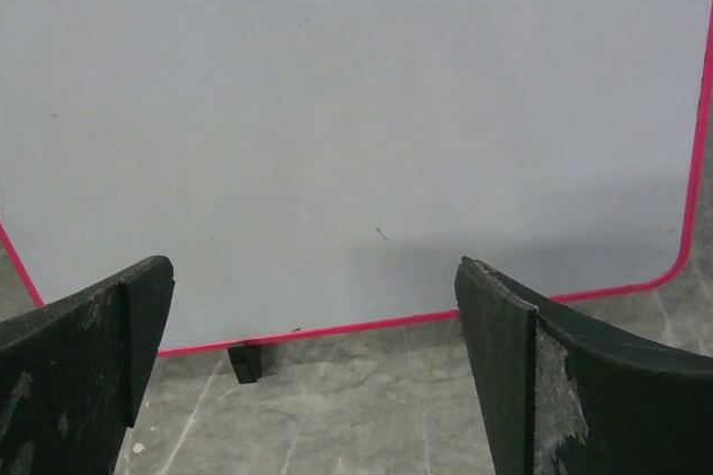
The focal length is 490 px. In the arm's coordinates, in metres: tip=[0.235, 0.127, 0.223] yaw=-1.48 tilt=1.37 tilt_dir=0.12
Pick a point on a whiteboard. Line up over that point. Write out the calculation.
Whiteboard: pixel (311, 116)
Going straight down, the gripper lands at: (378, 386)
Offset right in the picture ≈ -0.017 m
Offset up in the picture ≈ 0.117 m
Picture right, in the arm's axes = (cos(yaw), sin(yaw)) = (cos(-1.48), sin(-1.48)) = (0.091, -0.996)
Picture up, in the arm's axes = (-sin(yaw), cos(yaw)) = (0.996, 0.091)
Move = offset right × picture right + offset up × picture up = -0.017 × (0.091, -0.996) + 0.117 × (0.996, 0.091) = (0.115, 0.028) m
Target = tip + move = (0.235, 0.127) + (0.115, 0.028) = (0.350, 0.155) m
Length of the move = √(0.115² + 0.028²) = 0.118 m
Lined up already (within 0.02 m)? 0.118 ≥ 0.02, so no
